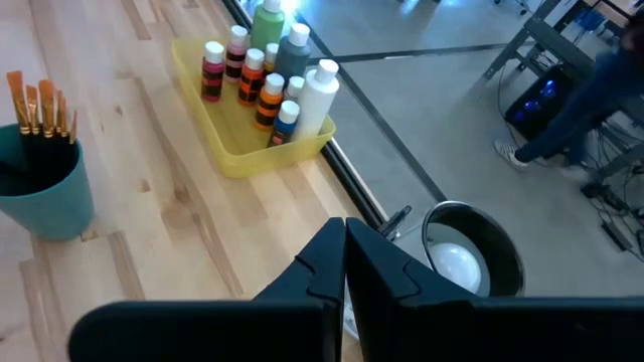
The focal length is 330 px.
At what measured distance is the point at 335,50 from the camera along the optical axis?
2330 millimetres

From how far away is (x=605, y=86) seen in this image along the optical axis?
6.165ft

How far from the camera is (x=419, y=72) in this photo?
99.16 inches

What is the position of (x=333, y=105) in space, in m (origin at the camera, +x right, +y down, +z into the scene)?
(0.079, -0.435, 1.983)

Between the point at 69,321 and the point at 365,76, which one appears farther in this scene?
the point at 365,76

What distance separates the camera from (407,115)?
216.5cm

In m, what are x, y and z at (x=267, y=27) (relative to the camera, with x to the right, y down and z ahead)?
(-0.085, -0.240, 0.524)

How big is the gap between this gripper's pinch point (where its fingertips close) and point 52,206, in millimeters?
323

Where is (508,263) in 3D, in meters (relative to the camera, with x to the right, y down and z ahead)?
(0.184, 0.085, 0.319)

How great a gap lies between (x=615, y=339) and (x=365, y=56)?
2562 mm

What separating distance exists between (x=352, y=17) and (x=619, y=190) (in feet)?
7.83

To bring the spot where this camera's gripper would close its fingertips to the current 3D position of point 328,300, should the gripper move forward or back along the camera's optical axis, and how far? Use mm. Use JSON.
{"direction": "back", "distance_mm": 51}

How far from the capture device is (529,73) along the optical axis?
3118 mm

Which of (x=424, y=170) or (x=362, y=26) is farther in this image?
(x=362, y=26)

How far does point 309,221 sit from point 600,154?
2.81m

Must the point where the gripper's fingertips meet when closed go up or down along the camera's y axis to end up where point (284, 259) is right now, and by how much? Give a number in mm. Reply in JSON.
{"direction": "down", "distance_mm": 93}

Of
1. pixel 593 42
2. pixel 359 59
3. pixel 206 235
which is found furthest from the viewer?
pixel 593 42

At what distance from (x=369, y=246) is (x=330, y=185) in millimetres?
457

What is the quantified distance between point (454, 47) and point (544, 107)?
3.419 ft

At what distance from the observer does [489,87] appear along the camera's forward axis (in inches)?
107.25

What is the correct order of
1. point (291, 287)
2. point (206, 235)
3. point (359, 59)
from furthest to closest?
1. point (359, 59)
2. point (206, 235)
3. point (291, 287)

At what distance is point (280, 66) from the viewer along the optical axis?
0.51m

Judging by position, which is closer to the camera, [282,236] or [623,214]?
[282,236]

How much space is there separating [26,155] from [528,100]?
108.64 inches

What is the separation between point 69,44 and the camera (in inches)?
21.07

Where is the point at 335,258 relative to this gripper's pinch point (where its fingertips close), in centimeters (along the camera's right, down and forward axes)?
(-0.7, 0.0, -3.4)

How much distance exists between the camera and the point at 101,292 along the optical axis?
0.35m
